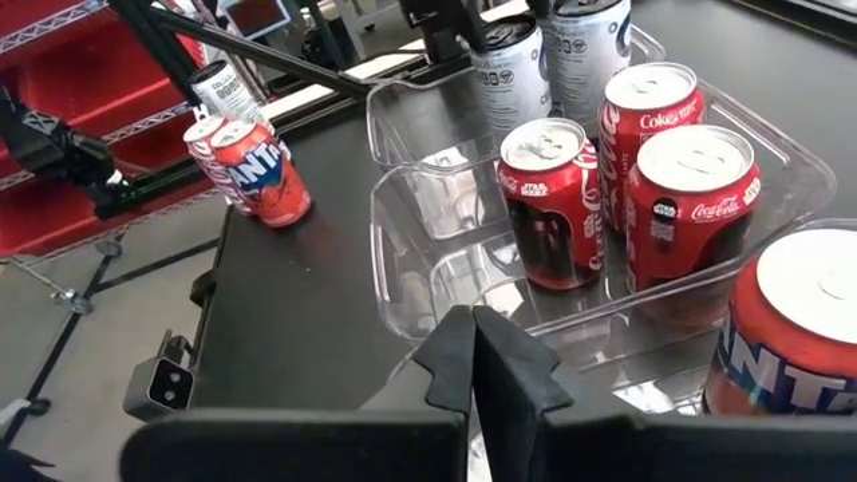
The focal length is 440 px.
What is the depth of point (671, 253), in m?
0.245
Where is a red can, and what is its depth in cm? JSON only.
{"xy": [549, 159], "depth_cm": 26.9}
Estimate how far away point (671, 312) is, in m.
0.281
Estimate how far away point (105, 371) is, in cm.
180.0
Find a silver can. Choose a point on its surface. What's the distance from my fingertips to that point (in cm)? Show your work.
Where the fingertips would meet: pixel (471, 317), depth ≈ 10.9 cm
Silver can: pixel (510, 66), depth ≈ 32.6 cm
Forward = object depth - fingertip depth = 32.6 - 10.9 = 21.7 cm
Right of the fingertips ≈ 5.1 cm
Down from the fingertips ≈ -15.2 cm
Total distance = √(forward² + right² + down²) = √(21.7² + 5.1² + (-15.2)²) = 27.0 cm
